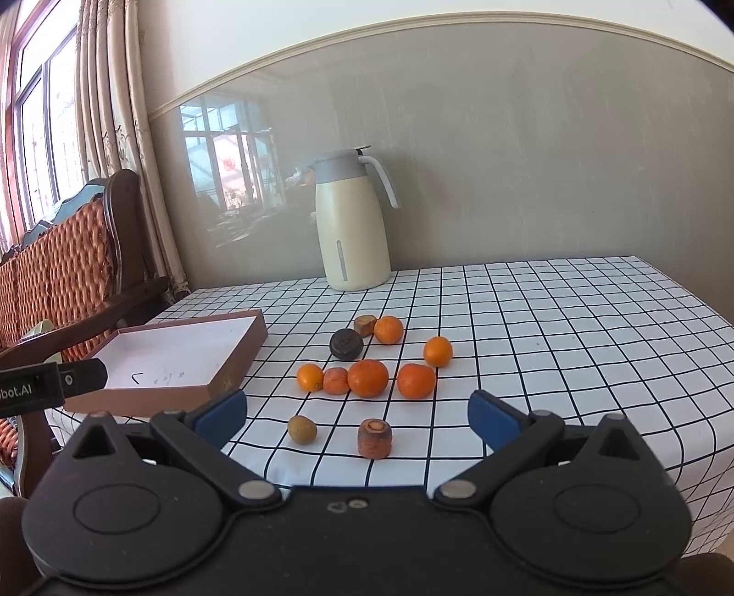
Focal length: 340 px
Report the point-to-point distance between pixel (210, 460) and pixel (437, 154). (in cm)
About 72.0 centimetres.
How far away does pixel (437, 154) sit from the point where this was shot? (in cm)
About 65.4 centimetres.
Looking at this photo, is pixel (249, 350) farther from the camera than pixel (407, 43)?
No.
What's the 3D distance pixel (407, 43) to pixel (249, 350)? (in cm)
About 69.0 centimetres.
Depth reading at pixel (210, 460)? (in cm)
About 6.4 centimetres.
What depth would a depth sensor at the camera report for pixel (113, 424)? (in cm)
About 7.0 centimetres.
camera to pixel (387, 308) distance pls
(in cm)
About 57.4 centimetres.
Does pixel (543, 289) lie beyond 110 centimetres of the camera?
No.
